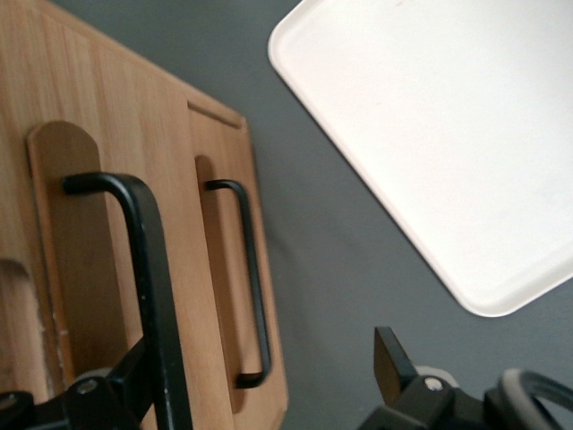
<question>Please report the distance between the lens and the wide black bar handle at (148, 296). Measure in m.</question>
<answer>0.120</answer>
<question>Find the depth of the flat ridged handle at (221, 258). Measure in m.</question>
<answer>Not found.</answer>
